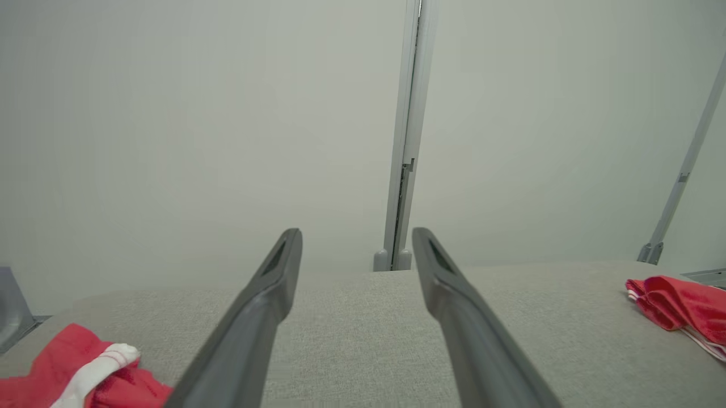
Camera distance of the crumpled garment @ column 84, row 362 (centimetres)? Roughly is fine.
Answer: 20 cm.
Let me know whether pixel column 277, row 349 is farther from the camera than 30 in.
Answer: No.
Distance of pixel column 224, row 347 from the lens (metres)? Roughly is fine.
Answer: 0.06 m.
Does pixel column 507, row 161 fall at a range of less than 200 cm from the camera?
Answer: Yes.
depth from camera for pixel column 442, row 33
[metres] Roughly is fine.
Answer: 0.61 m.
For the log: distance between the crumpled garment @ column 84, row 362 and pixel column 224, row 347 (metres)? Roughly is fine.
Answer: 0.25 m.
